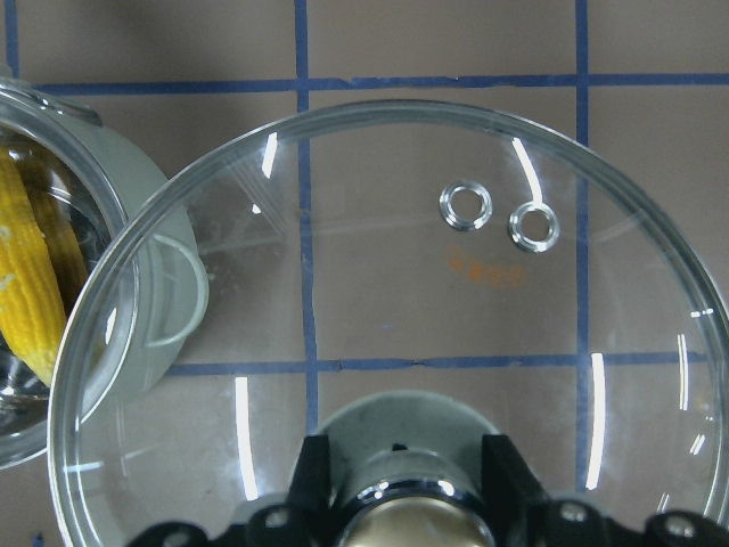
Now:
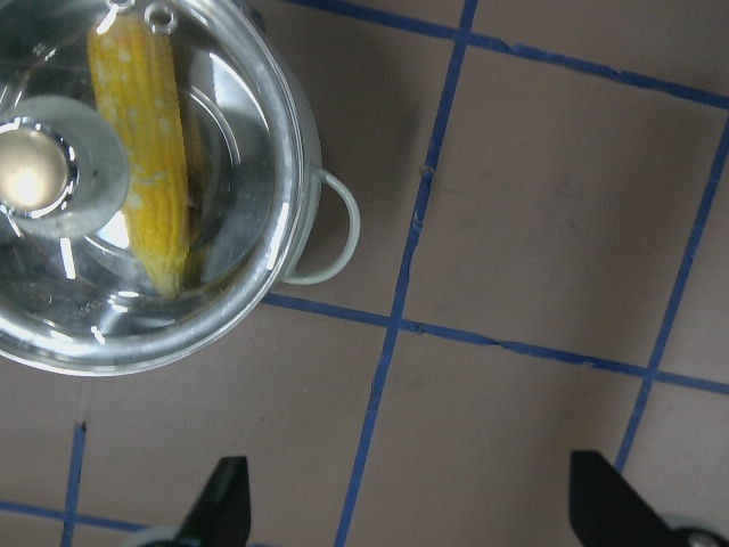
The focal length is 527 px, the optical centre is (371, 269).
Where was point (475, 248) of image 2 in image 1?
[369, 275]
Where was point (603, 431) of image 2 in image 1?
[552, 427]
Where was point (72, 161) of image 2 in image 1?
out of view
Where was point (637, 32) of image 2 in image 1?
[464, 38]
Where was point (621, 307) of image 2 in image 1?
[530, 297]
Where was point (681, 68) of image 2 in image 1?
[517, 59]
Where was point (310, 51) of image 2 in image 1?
[167, 134]
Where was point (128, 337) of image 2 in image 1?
[17, 436]
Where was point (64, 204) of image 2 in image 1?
out of view
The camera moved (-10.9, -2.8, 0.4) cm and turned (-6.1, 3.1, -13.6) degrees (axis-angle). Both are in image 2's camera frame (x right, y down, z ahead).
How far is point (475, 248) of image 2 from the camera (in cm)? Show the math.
In image 1: (369, 275)
Lens distortion: small
Without the rotation = (369, 275) rotated by (6.1, -3.1, 13.6) degrees = (346, 215)
Shift in x = 346 - 475 = -129 px
Pixels from centre = 346 - 371 = -25 px
Depth = (focal length × move right - pixels from centre × move ahead) / shift = (527 × (-10.9) - (-25) × 0.4) / (-129) = (-5744.3 - (-10)) / (-129) = -5734.3 / (-129) = 44.5 cm
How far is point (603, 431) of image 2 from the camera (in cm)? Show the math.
In image 1: (552, 427)
Lens distortion: small
Without the rotation = (552, 427) rotated by (6.1, -3.1, 13.6) degrees = (483, 399)
Shift in x = 483 - 603 = -120 px
Pixels from centre = 483 - 371 = 112 px
Depth = (focal length × move right - pixels from centre × move ahead) / shift = (527 × (-10.9) - 112 × 0.4) / (-120) = (-5744.3 - 44.8) / (-120) = -5789.1 / (-120) = 48.2 cm
